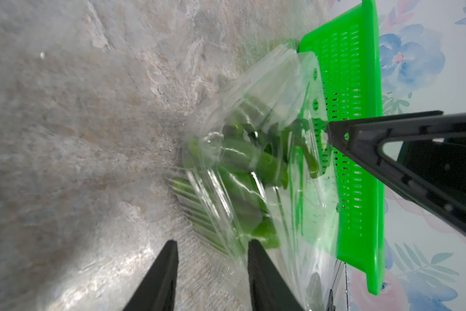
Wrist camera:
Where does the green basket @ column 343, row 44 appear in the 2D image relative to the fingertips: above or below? Above.
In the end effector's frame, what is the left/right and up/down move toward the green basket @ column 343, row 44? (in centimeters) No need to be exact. Right by 17 centimeters, then up by 6 centimeters.
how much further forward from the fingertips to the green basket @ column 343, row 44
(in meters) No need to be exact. 0.22 meters.
